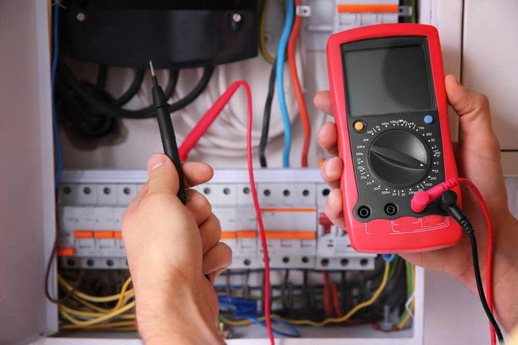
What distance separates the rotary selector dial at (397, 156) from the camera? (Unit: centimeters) 44.8
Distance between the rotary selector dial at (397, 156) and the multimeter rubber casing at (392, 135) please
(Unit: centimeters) 1.8
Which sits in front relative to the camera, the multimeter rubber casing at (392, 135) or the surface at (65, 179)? multimeter rubber casing at (392, 135)
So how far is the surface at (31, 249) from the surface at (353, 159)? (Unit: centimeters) 28.8
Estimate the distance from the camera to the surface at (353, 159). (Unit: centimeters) 45.4
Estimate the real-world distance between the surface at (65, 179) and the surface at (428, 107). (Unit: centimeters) 33.5
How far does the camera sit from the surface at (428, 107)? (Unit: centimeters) 45.7
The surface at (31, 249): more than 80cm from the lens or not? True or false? false
